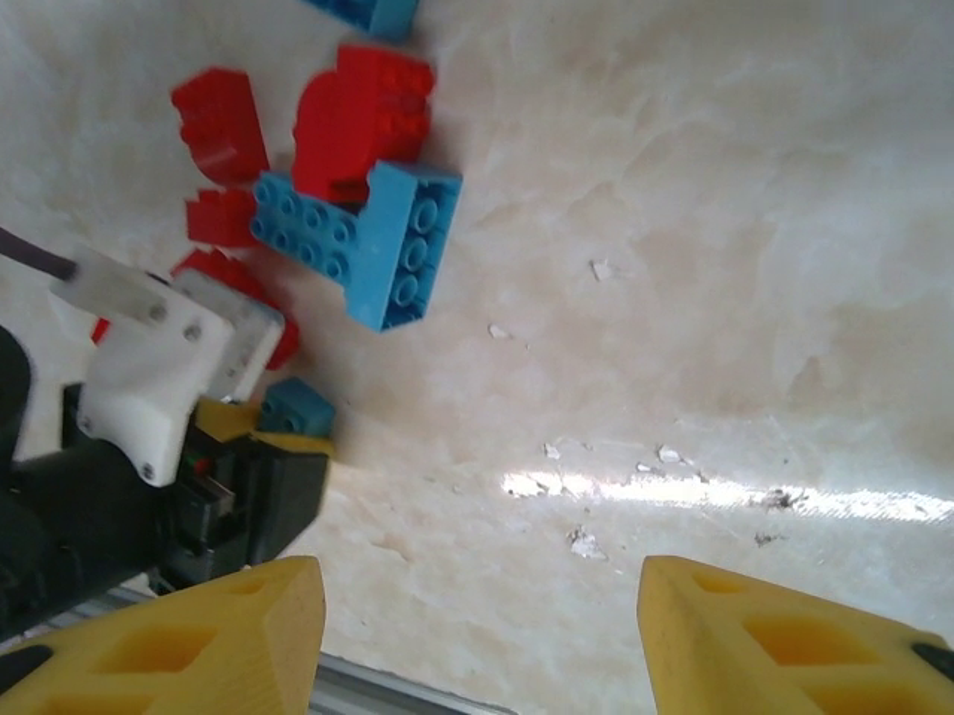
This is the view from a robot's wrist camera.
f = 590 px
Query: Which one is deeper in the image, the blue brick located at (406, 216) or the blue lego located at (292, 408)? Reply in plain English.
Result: For the blue lego located at (292, 408) versus the blue brick located at (406, 216), the deeper object is the blue lego.
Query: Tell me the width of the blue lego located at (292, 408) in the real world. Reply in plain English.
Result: The real width of the blue lego located at (292, 408) is roughly 3.8 cm.
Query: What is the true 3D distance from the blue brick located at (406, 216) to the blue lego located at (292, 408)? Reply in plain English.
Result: Going straight from the blue brick located at (406, 216) to the blue lego located at (292, 408) covers 12.8 cm.
